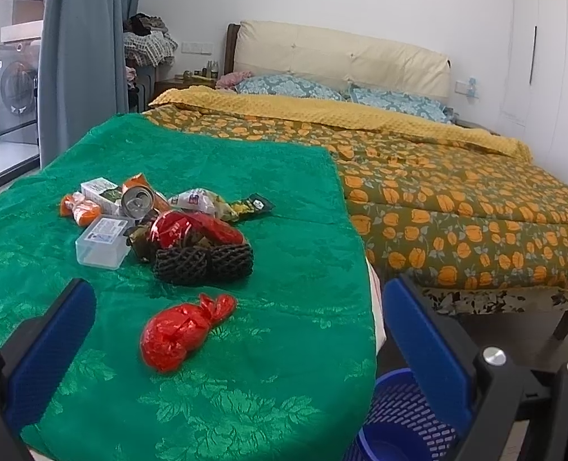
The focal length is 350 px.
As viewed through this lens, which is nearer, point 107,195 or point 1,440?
point 1,440

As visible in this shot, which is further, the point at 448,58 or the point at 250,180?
the point at 448,58

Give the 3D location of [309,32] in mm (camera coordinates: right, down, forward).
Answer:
(228, -1451, 2268)

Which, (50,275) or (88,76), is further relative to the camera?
(88,76)

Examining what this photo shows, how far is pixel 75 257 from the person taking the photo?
403mm

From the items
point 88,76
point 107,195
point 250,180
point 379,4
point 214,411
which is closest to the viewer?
point 214,411

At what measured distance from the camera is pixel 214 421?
0.254m

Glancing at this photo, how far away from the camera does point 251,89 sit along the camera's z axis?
2.116 metres

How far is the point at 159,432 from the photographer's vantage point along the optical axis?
0.232 meters

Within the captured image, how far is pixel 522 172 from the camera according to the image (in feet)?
3.844

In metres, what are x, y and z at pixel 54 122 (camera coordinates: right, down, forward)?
(-1.332, -0.608, 1.628)

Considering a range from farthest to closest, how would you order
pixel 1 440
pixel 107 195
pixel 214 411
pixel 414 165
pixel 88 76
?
pixel 88 76 → pixel 414 165 → pixel 107 195 → pixel 214 411 → pixel 1 440

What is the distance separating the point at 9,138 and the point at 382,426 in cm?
259.7

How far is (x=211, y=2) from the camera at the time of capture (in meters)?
2.288

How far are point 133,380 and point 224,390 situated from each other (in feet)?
0.271

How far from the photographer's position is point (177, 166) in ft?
2.470

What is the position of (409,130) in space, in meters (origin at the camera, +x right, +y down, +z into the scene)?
(0.575, -0.432, 1.439)

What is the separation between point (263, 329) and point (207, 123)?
0.951 m

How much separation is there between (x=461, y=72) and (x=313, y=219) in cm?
263.7

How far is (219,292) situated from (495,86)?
3.113 meters

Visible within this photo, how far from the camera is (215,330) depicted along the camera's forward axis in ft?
1.145

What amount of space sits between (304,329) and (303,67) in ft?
7.686

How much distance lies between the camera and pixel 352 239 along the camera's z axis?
0.564m
